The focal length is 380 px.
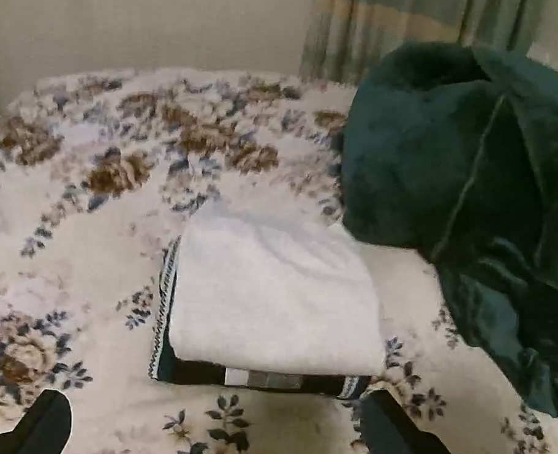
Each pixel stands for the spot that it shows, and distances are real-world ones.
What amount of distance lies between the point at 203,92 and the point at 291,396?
3.135 feet

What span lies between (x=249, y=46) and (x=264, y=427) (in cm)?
131.6

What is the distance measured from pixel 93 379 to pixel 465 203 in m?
0.686

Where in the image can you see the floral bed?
(64,261)

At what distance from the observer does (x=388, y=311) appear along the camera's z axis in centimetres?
59.6

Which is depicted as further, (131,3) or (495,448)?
(131,3)

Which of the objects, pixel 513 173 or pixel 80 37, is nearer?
pixel 513 173

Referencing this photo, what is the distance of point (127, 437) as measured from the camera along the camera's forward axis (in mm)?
387

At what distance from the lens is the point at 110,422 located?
1.295 feet

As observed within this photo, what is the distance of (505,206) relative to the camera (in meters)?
0.611

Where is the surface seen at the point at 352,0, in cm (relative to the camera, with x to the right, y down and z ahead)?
(29.4, -82.1, 116.0)

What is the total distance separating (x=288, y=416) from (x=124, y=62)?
143.9cm

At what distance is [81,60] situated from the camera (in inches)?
51.55

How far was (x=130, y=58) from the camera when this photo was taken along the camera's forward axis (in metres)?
1.330

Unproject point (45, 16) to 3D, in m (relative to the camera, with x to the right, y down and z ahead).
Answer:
(-0.912, -0.936, 1.161)

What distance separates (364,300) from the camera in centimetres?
50.7

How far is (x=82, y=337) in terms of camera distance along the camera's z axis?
477 mm

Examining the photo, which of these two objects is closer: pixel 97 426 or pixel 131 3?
pixel 97 426
